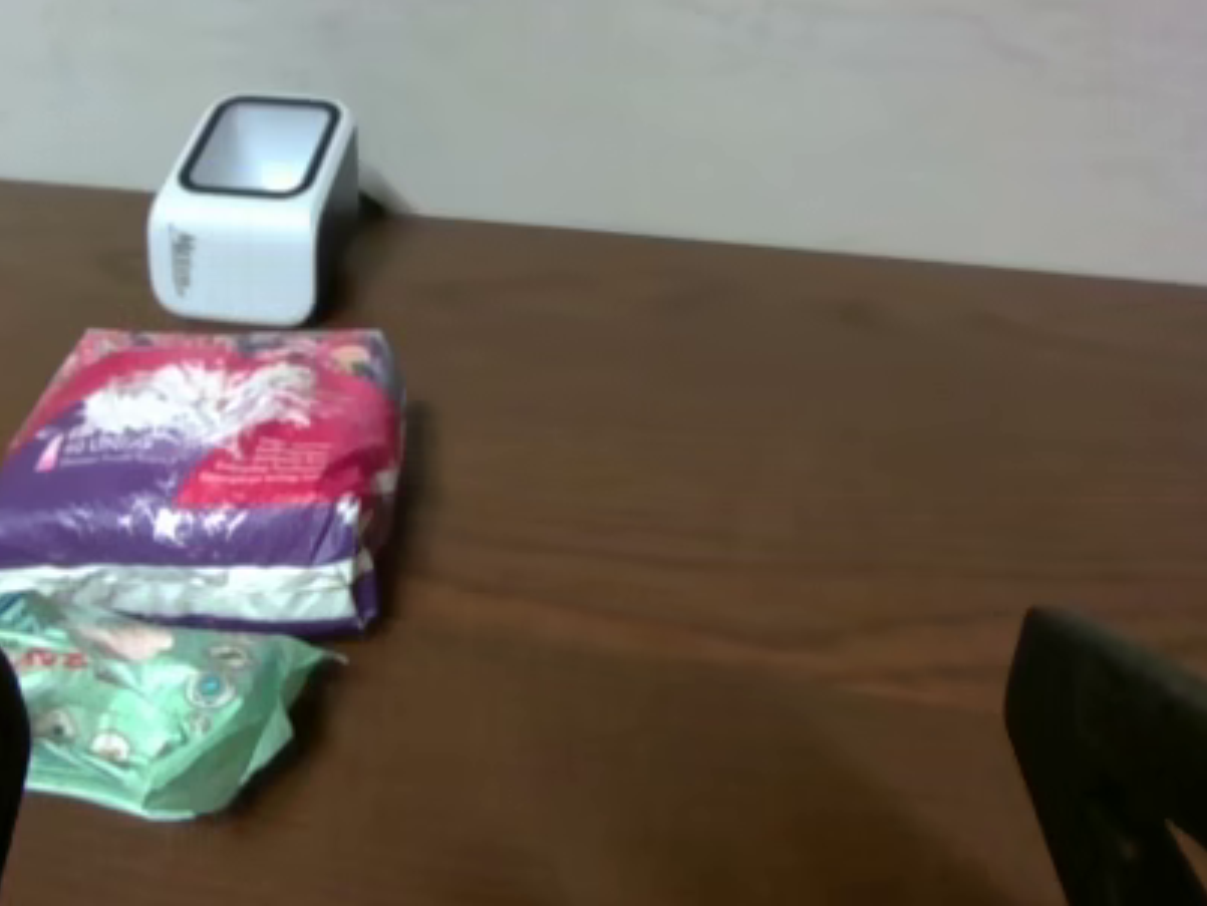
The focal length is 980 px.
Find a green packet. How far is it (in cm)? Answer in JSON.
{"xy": [158, 699], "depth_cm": 25.3}
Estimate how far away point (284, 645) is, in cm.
28.2
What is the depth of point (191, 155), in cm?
51.1
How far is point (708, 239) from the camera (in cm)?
61.3
